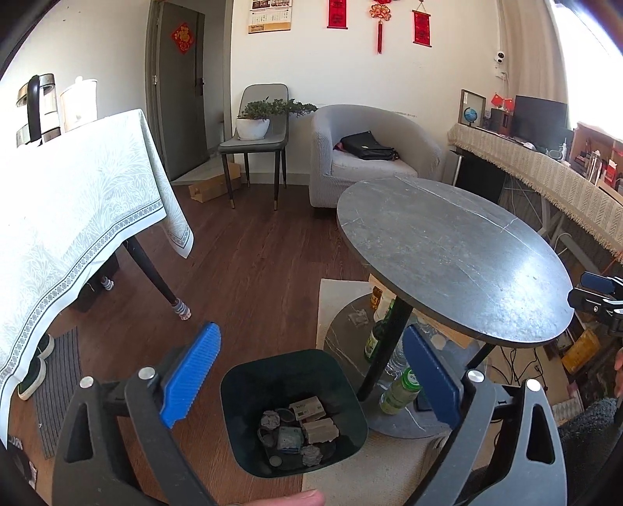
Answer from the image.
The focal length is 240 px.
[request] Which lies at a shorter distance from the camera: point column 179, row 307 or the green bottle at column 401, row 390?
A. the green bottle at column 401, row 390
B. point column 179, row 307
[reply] A
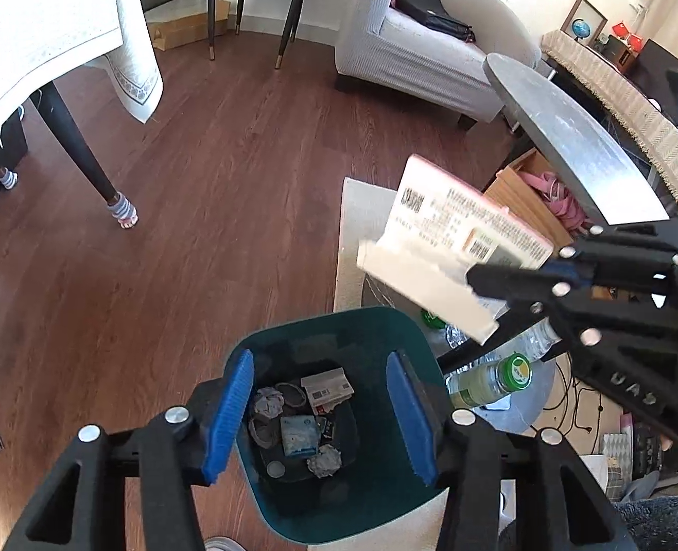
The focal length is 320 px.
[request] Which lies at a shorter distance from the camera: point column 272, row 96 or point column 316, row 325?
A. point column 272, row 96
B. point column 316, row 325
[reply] B
